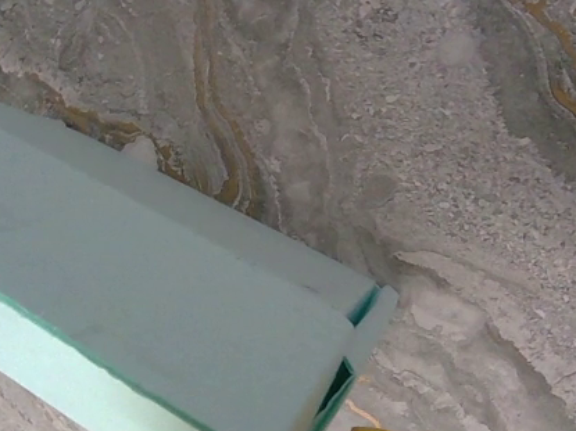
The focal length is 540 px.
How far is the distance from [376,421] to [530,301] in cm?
6.9

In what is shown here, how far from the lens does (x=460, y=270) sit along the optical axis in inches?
7.51

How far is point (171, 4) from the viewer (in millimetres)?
221

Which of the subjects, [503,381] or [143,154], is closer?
[503,381]

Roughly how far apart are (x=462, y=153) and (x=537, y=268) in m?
0.05

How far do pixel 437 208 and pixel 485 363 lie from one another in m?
0.06

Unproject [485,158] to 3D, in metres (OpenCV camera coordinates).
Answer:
(0.067, -0.019, 0.190)

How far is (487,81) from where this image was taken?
190 millimetres

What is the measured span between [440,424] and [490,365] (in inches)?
1.10

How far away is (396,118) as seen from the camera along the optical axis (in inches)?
7.78

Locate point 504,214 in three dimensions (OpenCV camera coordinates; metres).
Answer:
(0.074, 0.000, 0.188)

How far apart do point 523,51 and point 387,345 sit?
111 mm

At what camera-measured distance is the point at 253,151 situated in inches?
8.30

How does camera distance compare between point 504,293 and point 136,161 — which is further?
point 136,161

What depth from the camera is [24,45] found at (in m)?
0.24

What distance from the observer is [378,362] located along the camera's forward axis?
0.646ft

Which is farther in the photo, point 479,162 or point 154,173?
point 154,173

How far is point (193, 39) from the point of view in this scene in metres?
0.22

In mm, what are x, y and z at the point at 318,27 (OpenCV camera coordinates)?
(11, -69, 206)

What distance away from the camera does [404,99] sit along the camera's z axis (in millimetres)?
197

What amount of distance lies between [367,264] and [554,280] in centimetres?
6.3
